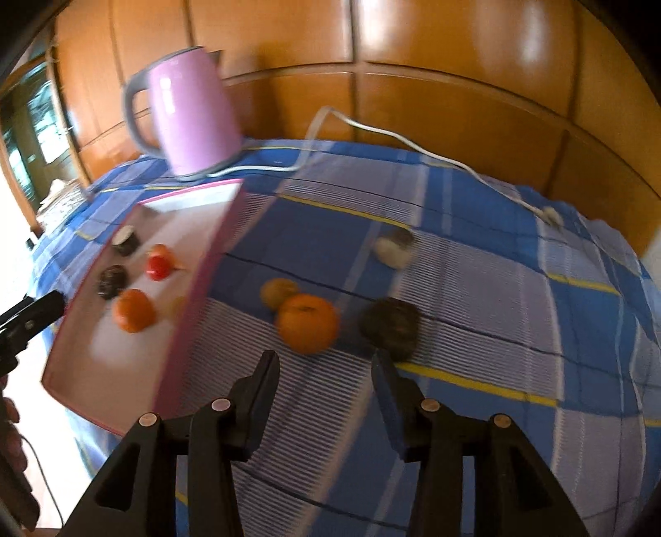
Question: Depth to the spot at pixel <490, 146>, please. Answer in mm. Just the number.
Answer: 318

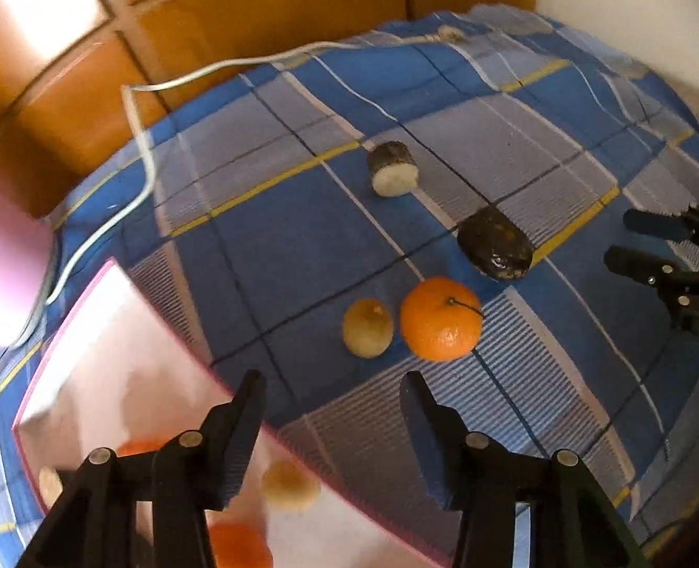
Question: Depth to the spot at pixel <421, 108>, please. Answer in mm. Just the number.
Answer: 256

